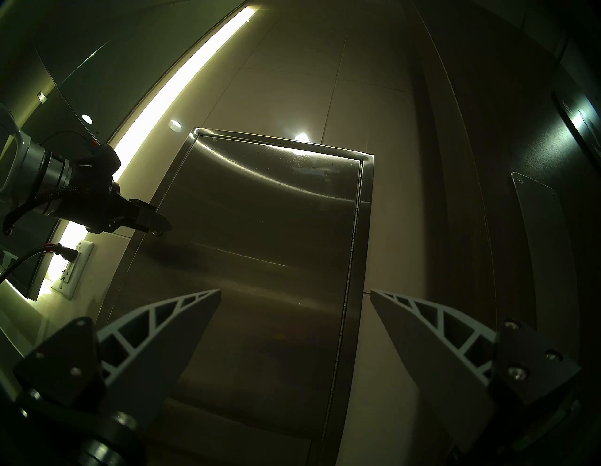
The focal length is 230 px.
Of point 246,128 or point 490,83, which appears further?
point 246,128

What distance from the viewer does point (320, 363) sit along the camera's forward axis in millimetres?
325

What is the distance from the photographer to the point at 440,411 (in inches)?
2.39

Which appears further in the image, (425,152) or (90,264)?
(425,152)

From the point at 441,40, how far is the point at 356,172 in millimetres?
282

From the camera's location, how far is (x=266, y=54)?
68.9 centimetres

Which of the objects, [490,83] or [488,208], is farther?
[490,83]

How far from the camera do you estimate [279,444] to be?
275mm

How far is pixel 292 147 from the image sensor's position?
0.503 m

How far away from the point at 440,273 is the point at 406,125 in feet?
1.251

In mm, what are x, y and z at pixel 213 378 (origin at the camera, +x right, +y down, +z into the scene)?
(-122, 218, 313)

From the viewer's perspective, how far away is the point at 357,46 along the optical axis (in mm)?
725

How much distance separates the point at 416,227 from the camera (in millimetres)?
428

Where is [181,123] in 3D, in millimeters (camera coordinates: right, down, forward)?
(-296, -276, 548)

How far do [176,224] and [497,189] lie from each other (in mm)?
475

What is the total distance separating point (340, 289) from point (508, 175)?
10.74 inches

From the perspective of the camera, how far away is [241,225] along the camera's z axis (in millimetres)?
420

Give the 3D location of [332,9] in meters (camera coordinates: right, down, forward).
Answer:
(0.172, -1.063, 0.912)

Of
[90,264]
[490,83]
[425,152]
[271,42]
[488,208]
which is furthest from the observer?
[271,42]

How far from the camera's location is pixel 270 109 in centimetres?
56.5

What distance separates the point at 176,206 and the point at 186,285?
0.534 ft

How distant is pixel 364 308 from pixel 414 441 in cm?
22.2

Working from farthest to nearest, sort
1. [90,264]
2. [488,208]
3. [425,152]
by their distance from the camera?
[425,152] → [90,264] → [488,208]
